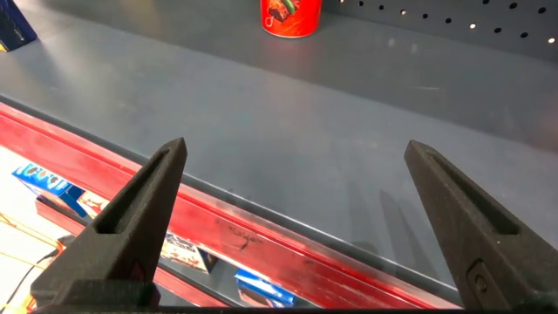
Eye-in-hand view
I need to know if the grey shelf at (305, 105) is closer than 20 cm to the camera. (yes/no) no
Report the depth value at the spot at pixel (229, 161). No need to be exact. around 22 cm
Which of these is closer to the viewer: the spot at pixel (340, 212) or the spot at pixel (146, 91)? the spot at pixel (340, 212)
From the camera, how far is the spot at pixel (318, 84)? No need to be exact. around 29 cm
